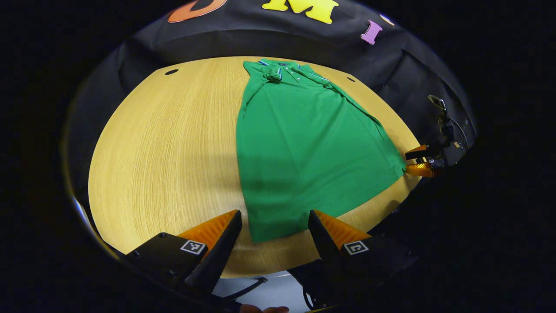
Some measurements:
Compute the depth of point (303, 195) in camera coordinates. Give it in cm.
15.4 cm or so.
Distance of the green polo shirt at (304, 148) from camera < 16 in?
Yes
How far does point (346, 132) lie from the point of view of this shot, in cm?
Roughly 23.3 cm.
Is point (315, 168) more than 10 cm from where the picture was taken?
Yes
